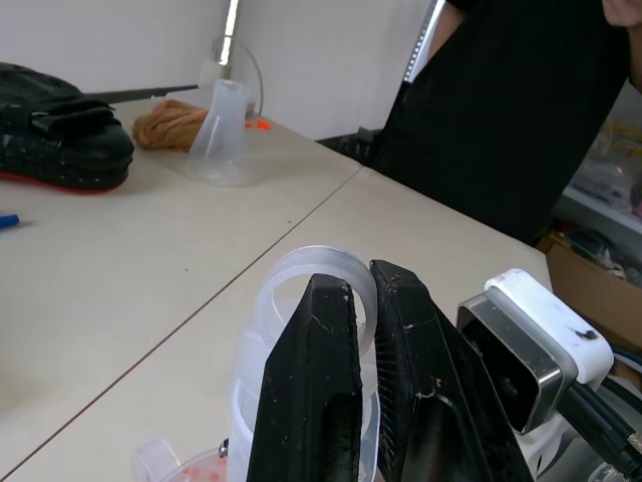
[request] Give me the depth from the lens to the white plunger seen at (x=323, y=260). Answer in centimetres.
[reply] 9.2 cm
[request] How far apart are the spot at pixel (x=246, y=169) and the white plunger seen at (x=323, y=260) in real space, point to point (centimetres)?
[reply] 55.0 cm
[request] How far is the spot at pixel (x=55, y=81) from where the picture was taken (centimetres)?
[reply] 46.9 cm
